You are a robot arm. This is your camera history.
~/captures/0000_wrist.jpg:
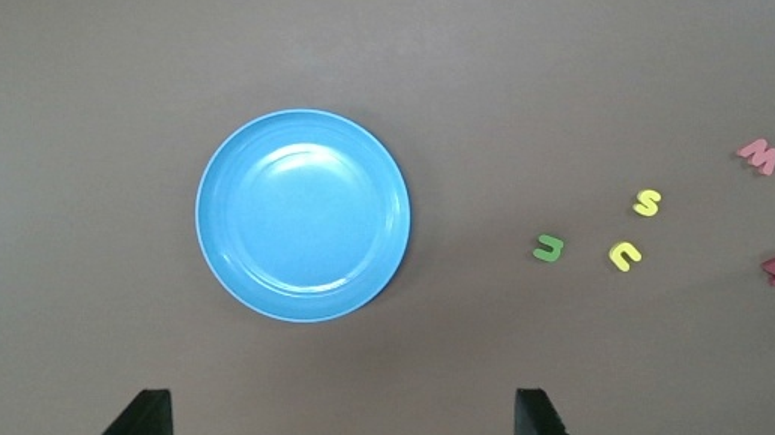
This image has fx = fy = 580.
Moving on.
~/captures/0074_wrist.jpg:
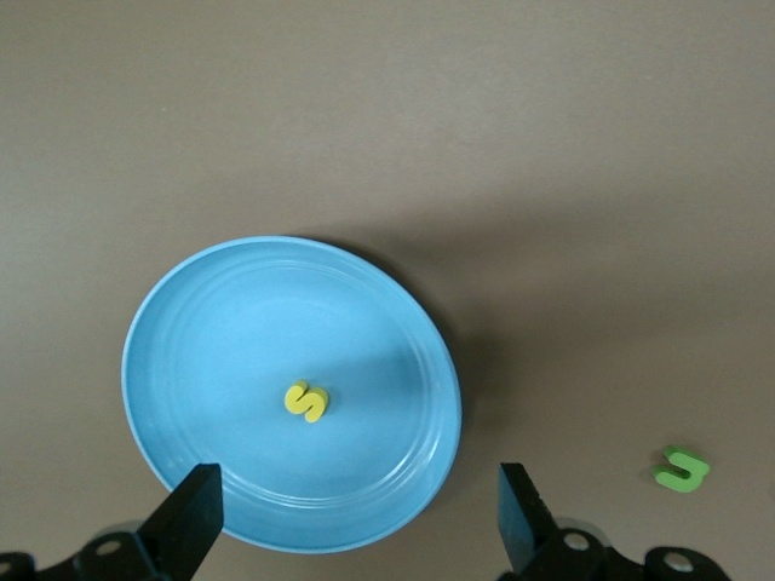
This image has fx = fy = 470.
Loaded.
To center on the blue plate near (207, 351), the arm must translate left.
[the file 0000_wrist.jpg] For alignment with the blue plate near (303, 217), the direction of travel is left.
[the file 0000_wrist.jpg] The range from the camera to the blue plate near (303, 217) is 0.553 meters.
